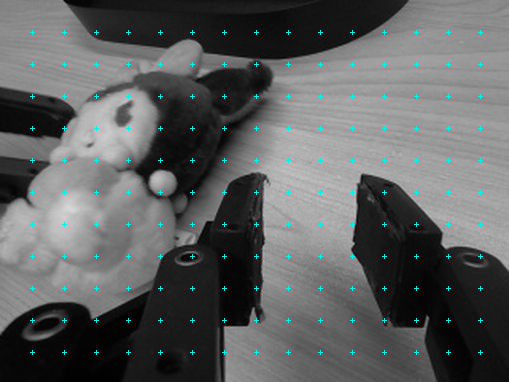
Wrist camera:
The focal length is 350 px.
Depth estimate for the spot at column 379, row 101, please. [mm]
163
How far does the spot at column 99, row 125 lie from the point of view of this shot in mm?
141
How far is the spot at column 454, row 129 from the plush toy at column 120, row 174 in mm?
136
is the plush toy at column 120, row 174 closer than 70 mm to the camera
No
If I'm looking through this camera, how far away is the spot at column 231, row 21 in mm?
197
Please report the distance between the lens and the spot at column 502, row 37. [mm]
160
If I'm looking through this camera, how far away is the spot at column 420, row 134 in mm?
146
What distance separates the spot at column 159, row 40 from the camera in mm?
248
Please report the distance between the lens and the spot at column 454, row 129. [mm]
141
